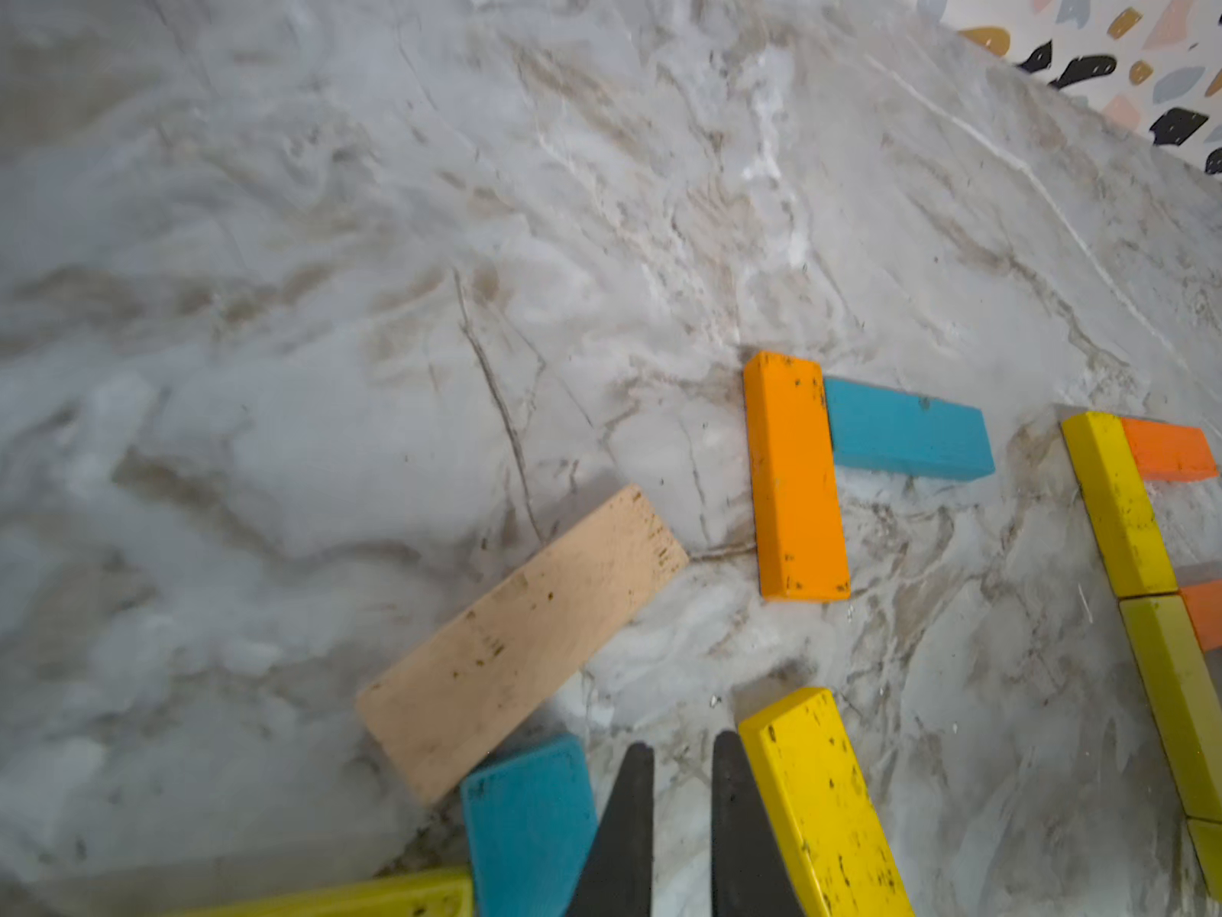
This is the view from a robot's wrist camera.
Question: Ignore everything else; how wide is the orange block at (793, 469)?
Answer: ~1.2 inches

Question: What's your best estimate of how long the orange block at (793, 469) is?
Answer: ~3.4 inches

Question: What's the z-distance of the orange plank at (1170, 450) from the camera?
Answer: ~11.7 inches

